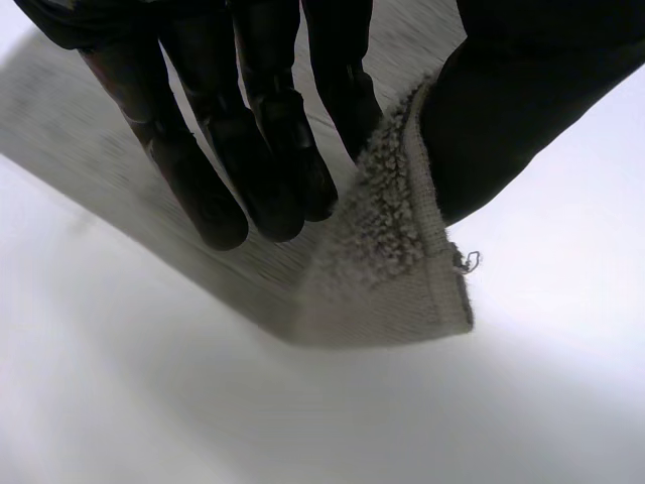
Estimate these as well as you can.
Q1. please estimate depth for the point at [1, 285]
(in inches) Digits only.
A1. 8.8

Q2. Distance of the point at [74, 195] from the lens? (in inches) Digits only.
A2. 9.3

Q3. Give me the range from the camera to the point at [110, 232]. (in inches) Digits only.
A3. 9.0

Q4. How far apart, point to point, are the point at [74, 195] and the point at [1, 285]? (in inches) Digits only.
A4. 2.5

